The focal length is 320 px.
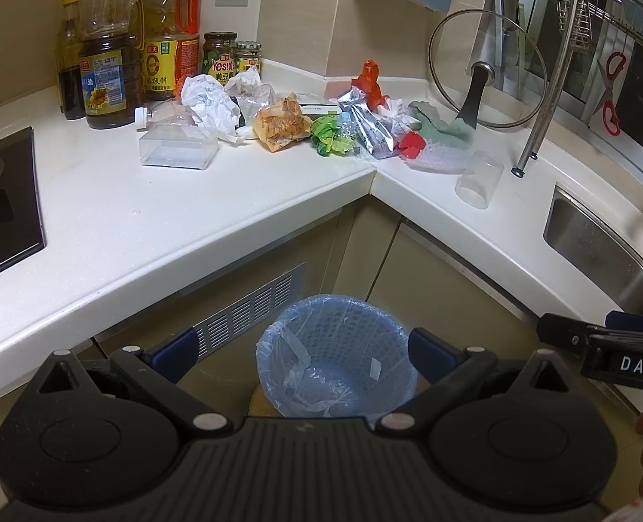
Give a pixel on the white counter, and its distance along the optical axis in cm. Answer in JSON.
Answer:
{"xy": [141, 221], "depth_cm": 25.7}

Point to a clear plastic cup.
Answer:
(481,178)

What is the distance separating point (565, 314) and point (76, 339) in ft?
1.569

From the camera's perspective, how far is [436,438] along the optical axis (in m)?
0.054

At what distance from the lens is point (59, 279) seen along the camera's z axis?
0.193 metres

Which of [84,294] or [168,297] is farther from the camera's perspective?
[168,297]

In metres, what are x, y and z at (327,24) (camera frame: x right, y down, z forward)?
(0.017, -0.419, 0.452)

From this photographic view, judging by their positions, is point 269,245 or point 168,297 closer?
point 168,297

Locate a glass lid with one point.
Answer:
[487,70]

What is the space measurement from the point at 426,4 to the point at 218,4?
421 millimetres

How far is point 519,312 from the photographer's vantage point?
34.1cm

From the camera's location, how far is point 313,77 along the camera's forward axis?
0.524 metres

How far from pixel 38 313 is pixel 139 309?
0.089 meters

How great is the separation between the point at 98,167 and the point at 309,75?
16.05 inches

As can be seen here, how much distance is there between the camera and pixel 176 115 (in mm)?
409

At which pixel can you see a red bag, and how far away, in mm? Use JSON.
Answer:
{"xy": [371, 81], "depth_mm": 437}

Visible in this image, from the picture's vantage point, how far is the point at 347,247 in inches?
20.77

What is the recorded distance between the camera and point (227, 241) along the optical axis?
0.269 metres

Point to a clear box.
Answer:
(179,145)

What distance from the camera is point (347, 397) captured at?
60.5 cm

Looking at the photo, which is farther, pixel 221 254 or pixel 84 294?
pixel 221 254

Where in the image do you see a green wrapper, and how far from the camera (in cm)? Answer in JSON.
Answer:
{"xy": [330, 135], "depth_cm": 38.3}

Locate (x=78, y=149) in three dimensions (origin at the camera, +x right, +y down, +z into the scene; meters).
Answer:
(-0.345, -0.158, 0.336)
